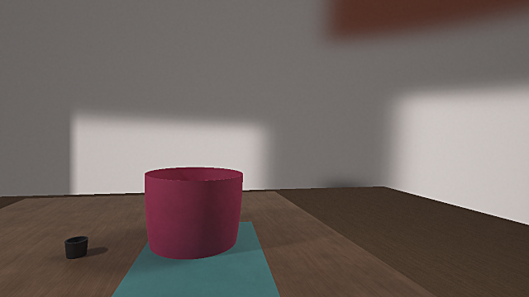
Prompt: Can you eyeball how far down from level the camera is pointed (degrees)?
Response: About 3°

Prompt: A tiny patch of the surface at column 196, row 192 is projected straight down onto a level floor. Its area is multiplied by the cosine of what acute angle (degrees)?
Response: About 89°

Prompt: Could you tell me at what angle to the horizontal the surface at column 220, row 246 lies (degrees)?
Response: About 82°

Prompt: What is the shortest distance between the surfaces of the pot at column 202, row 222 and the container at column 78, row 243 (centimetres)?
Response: About 11 cm

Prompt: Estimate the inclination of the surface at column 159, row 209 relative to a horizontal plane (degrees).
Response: About 87°

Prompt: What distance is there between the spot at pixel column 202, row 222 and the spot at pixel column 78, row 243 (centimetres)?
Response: About 25 cm

